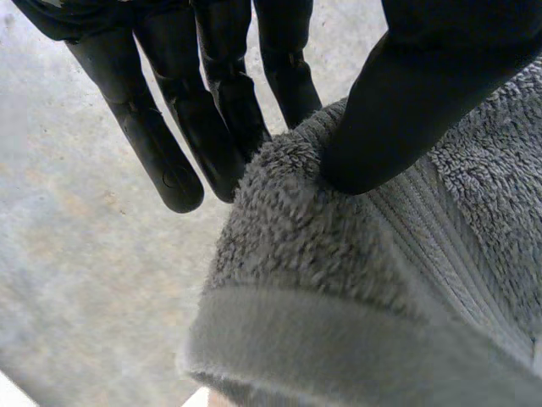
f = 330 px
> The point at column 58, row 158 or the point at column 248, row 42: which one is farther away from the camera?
point at column 248, row 42
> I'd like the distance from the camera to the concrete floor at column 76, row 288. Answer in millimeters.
620
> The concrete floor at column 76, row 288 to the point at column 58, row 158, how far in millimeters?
248
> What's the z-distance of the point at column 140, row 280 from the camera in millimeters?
656
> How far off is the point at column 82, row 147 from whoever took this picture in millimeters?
634
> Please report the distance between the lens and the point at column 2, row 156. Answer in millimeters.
591
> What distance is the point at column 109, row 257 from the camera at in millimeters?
640
